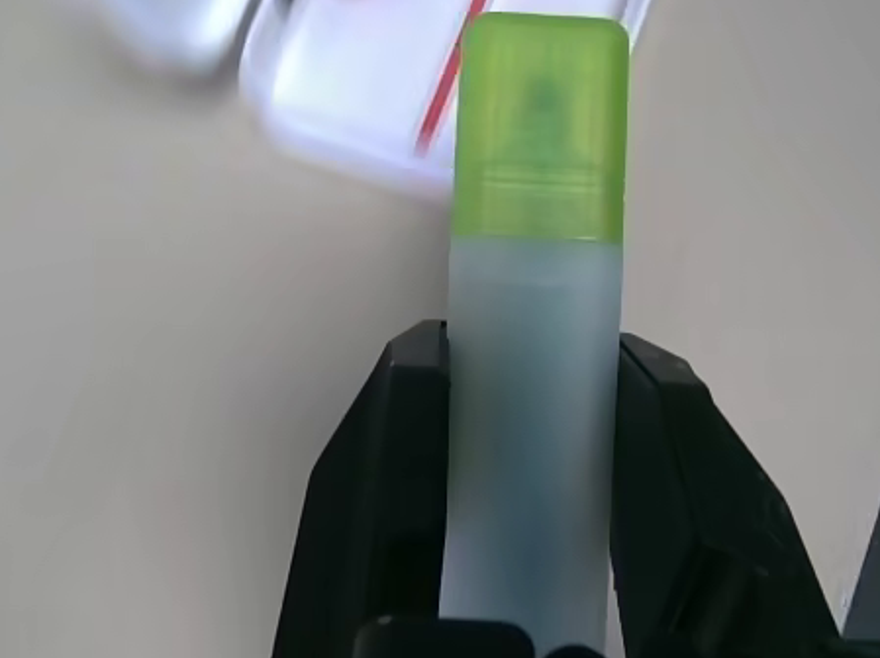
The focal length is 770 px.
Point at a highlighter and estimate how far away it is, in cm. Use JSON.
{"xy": [539, 345], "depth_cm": 10.7}
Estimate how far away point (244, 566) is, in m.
0.17
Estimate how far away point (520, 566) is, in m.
0.11
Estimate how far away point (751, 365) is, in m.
0.17
